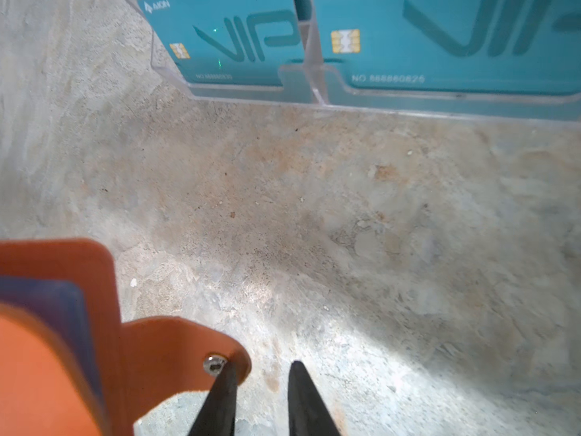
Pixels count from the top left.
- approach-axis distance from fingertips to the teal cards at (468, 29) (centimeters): 4
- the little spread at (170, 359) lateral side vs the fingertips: left
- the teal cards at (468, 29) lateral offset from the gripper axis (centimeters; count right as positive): 7
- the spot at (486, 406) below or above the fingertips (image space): below
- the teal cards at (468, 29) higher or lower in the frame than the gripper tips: higher
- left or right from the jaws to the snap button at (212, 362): left
